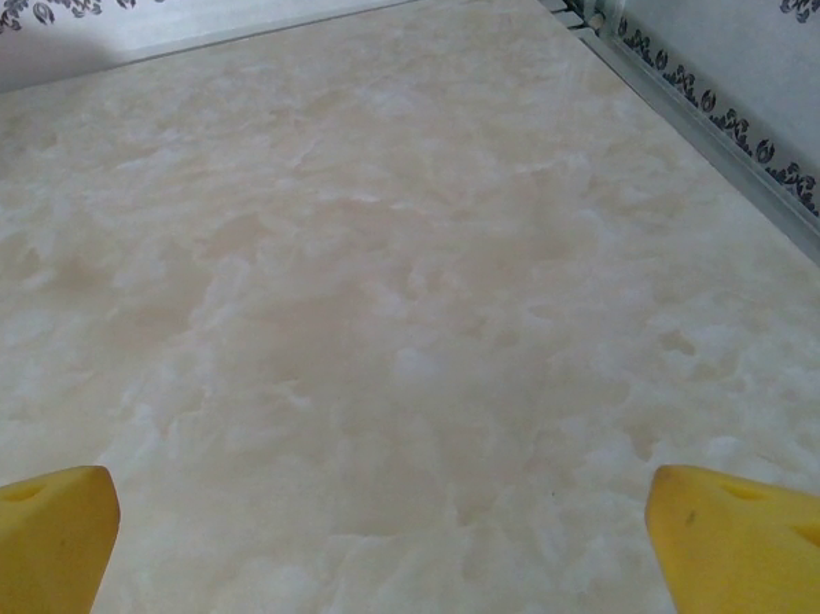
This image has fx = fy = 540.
What depth does the camera see the metal rail at 710,135 at? Tell me briefly.
=> About 37 centimetres from the camera.
Which way should I jog the tool to line it up with the metal rail at 710,135, left or right? Tell me briefly.
=> It's right for the metal rail at 710,135.
